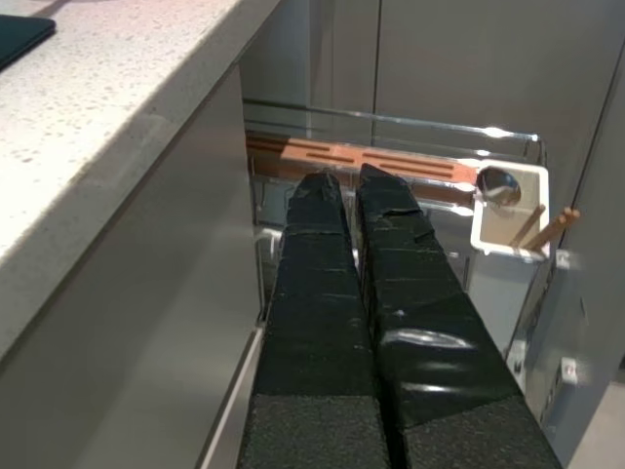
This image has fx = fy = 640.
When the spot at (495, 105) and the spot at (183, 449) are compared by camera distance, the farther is the spot at (495, 105).
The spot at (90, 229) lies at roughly 30.3 cm from the camera.
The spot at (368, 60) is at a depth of 89.4 cm.
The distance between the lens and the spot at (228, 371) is 64.2 cm.
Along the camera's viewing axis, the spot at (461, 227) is 70.3 cm out.
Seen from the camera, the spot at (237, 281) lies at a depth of 62.0 cm.
